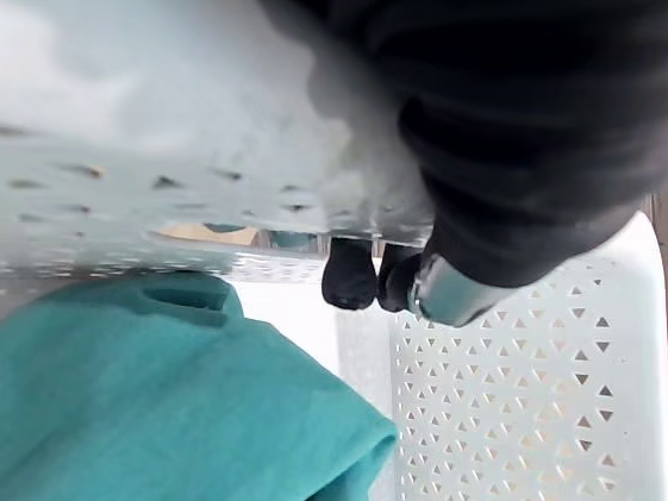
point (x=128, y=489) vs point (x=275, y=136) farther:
point (x=128, y=489)
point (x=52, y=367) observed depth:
12.5cm
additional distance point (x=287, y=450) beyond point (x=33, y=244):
2.8cm
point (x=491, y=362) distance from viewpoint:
21.1cm
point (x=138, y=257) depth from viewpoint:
12.1cm
